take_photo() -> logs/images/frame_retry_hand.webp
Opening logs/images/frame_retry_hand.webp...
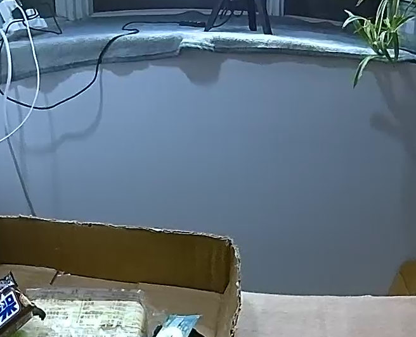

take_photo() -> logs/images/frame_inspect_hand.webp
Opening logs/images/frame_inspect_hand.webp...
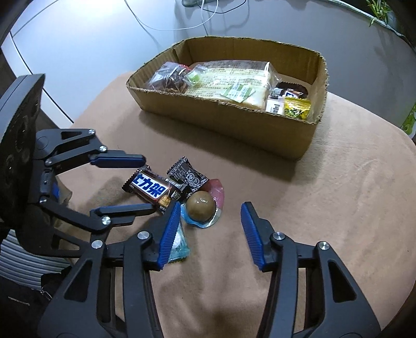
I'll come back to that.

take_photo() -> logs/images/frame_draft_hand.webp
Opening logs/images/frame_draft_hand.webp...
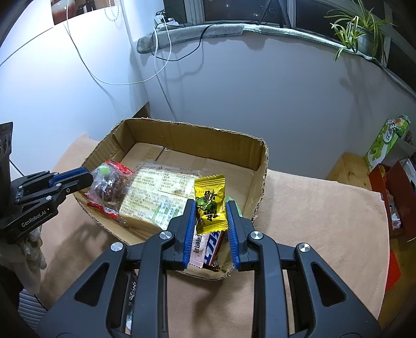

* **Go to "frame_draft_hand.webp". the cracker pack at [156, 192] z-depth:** 189 mm
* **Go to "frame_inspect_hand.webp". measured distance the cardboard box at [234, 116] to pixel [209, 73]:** 103 mm
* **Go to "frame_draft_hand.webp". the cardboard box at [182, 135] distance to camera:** 245 mm
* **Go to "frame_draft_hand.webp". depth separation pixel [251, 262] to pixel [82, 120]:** 335 mm
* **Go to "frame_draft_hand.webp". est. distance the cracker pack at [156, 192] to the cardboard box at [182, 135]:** 100 mm
